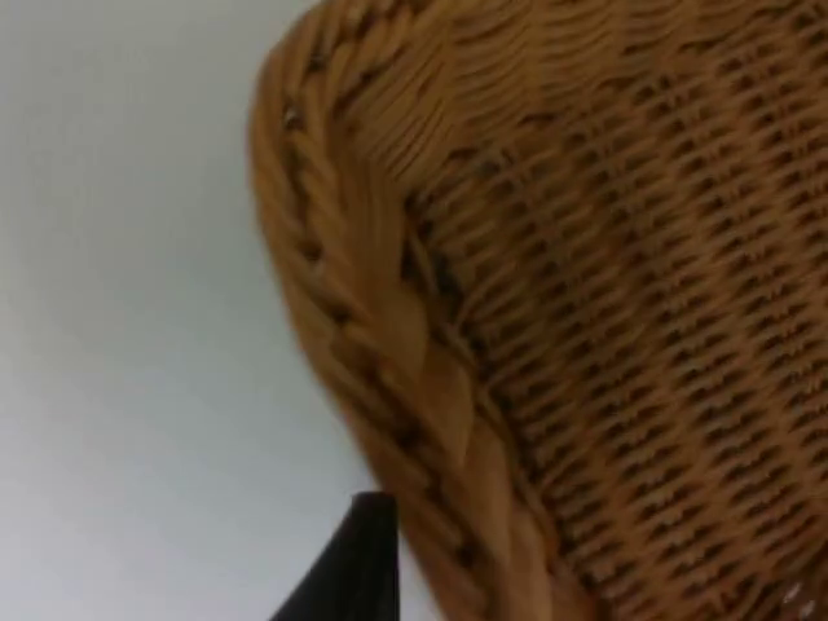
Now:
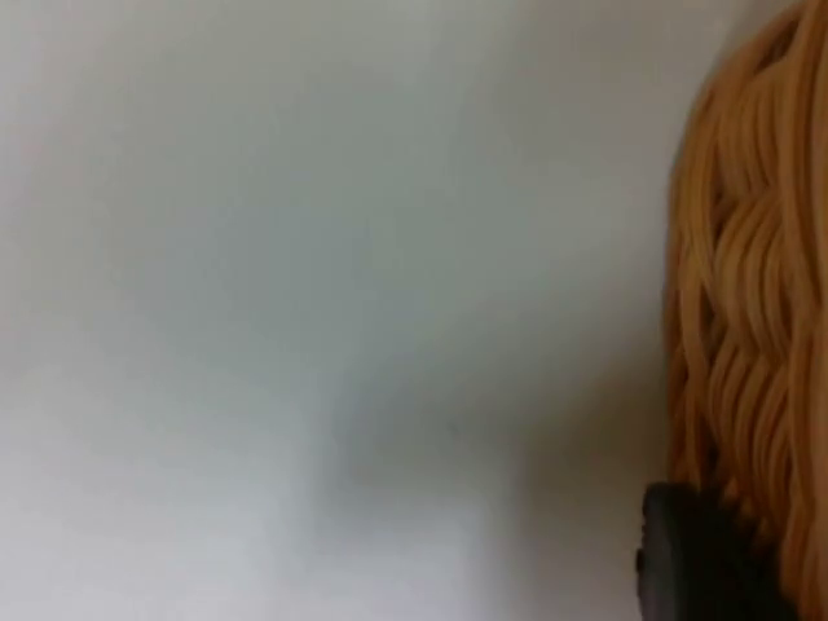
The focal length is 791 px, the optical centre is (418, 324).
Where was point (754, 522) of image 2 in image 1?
moved
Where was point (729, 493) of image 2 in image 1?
moved
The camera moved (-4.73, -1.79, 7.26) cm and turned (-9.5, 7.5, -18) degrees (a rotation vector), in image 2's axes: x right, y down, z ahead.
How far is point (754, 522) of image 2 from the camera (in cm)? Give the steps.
Same point in image 1: it moved, so can't triangulate
Depth ≈ 11.0 cm
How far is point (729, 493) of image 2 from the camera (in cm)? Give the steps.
Same point in image 1: it moved, so can't triangulate
Depth ≈ 11.7 cm
